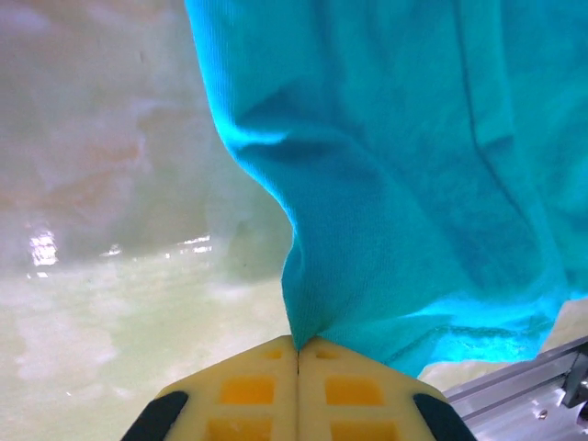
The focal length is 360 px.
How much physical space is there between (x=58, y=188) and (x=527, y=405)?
36.7 cm

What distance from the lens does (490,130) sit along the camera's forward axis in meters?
0.138

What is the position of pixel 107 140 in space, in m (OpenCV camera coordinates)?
(-0.051, -0.022, 0.097)

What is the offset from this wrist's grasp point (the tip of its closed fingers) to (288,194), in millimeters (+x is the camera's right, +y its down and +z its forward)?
(-3, -37, 7)

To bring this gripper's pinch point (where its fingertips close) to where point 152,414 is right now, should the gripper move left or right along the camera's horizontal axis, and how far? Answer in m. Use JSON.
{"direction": "left", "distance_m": 0.024}

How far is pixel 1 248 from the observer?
0.097 metres

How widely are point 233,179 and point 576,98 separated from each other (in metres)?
0.147

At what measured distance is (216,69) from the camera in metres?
0.092

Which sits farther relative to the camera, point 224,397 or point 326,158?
point 326,158

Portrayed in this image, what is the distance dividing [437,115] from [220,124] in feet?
0.257

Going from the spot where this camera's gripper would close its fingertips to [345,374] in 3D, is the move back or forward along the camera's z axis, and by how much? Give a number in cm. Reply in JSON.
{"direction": "back", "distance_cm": 2.5}

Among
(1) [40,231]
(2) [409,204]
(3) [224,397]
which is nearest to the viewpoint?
(3) [224,397]

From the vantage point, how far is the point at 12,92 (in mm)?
85

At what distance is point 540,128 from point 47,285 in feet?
0.627

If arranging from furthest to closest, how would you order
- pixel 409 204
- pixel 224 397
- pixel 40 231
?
pixel 409 204
pixel 40 231
pixel 224 397

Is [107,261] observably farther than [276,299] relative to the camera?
No

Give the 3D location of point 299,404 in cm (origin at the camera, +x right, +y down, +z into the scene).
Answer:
(0.1, 3.1, 6.0)

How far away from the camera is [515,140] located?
146 mm

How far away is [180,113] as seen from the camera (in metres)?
0.102

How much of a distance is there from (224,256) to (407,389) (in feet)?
0.255

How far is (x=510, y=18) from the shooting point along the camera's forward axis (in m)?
0.129

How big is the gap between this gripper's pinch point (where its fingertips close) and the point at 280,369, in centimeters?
2.3

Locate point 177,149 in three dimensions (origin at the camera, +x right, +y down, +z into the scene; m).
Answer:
(-0.034, -0.021, 0.105)

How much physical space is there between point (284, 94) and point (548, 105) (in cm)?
11.8

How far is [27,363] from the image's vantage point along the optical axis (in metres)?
0.112

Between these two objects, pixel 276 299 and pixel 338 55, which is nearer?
pixel 338 55

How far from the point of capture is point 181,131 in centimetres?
10.4
